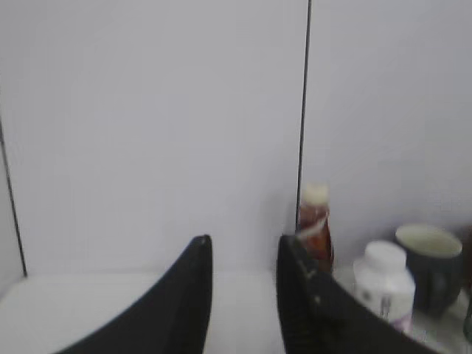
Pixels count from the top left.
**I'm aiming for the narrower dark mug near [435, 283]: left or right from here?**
From what I can see, right.

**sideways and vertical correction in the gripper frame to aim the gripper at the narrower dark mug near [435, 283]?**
It's 8.9 inches right and 8.2 inches down in the gripper's frame.

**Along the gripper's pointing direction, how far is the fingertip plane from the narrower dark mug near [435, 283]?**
9.7 inches from the fingertips.

